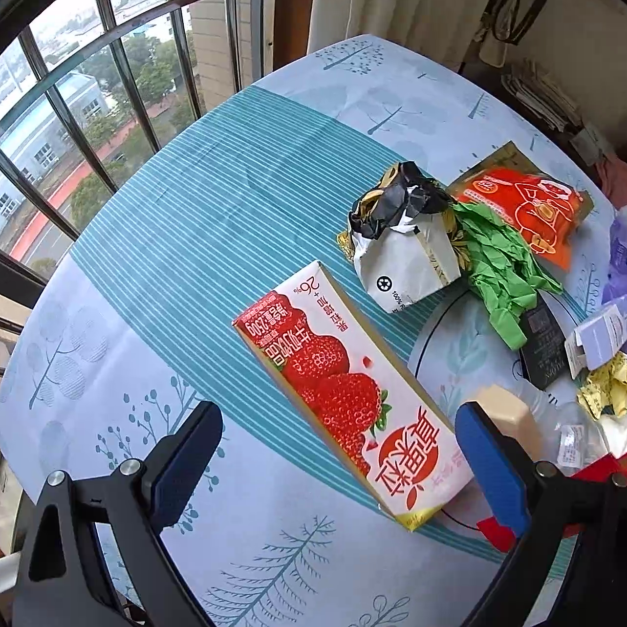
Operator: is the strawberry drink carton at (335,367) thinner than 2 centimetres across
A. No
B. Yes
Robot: A
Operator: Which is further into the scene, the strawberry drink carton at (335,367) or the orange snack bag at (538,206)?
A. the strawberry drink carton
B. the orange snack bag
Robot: B
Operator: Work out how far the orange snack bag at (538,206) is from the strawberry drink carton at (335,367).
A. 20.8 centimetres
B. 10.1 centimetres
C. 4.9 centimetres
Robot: A
